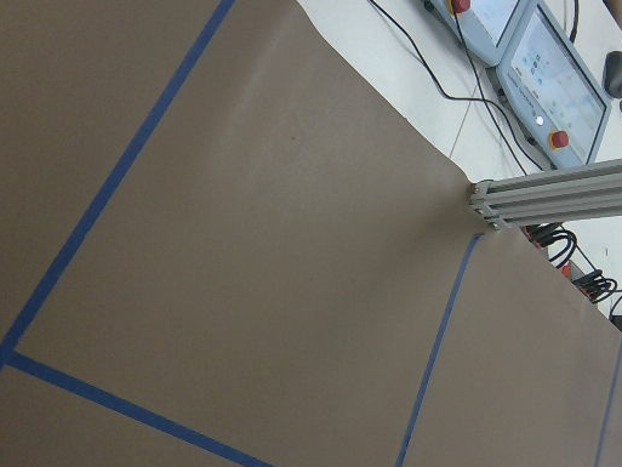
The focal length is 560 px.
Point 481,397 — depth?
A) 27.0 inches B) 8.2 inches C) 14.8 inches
A

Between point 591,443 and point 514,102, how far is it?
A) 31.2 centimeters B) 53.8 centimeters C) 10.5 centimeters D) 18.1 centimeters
B

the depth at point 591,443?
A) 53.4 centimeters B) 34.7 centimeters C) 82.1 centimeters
C

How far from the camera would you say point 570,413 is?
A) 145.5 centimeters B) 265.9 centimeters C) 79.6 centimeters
C

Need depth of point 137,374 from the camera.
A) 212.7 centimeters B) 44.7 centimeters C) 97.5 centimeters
B

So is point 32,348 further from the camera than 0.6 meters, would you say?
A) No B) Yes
A

